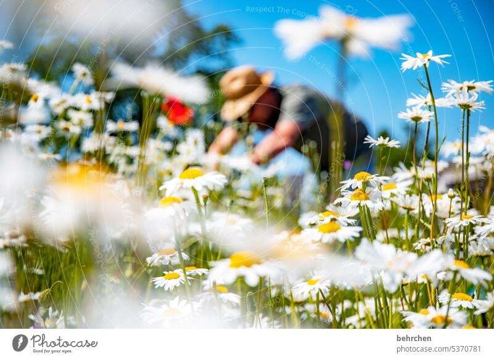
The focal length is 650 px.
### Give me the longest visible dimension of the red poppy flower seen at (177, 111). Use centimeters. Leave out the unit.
6.5

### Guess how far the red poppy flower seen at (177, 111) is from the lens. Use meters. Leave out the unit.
1.270

